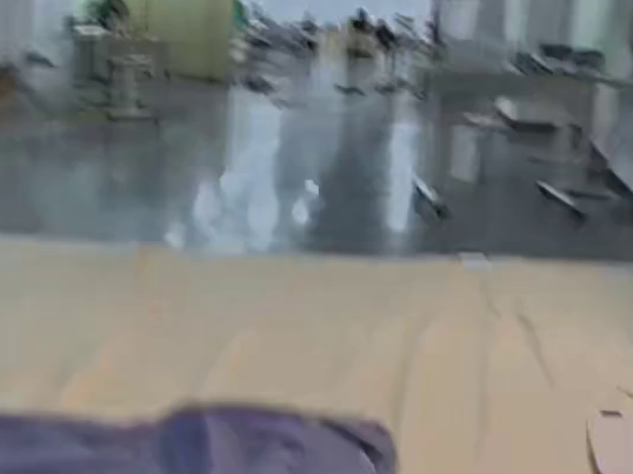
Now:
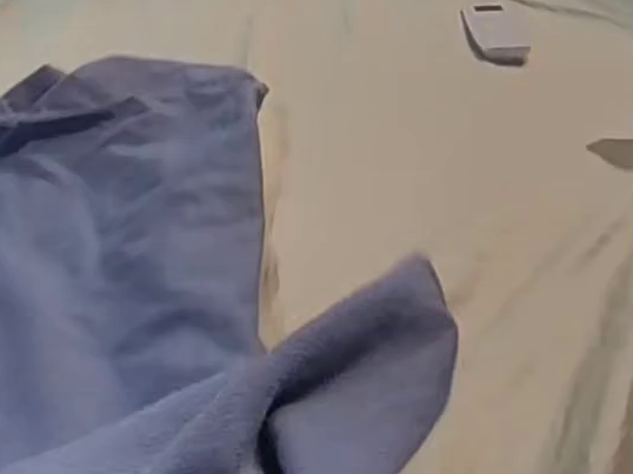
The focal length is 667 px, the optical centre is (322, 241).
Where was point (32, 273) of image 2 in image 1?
out of view
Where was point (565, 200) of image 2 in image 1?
out of view
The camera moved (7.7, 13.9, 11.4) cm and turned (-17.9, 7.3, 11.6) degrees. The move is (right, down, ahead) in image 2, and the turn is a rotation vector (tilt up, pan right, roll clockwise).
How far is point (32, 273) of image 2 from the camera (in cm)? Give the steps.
In image 1: out of view, so can't triangulate
Depth by eye ≈ 35.9 cm
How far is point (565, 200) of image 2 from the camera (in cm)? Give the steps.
In image 1: out of view, so can't triangulate
Depth by eye ≈ 37.5 cm
